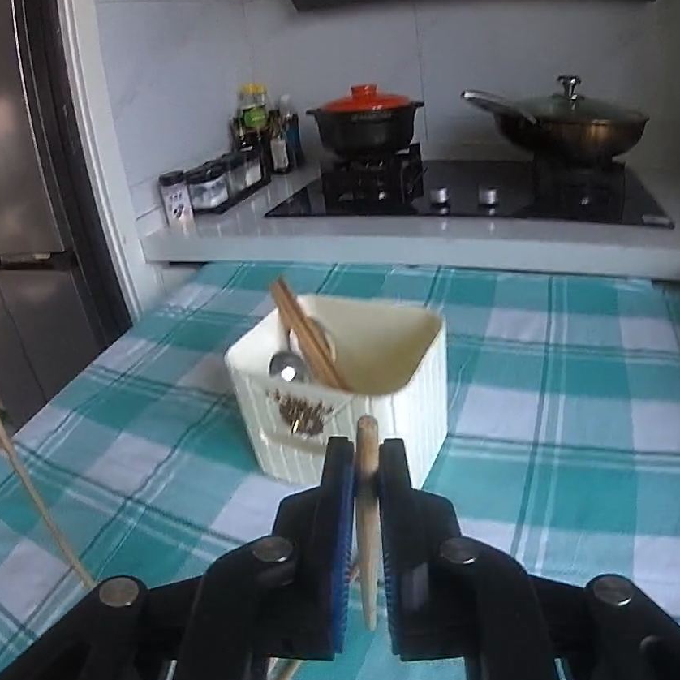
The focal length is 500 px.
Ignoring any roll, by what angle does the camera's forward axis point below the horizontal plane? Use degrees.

32

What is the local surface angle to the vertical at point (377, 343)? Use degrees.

14

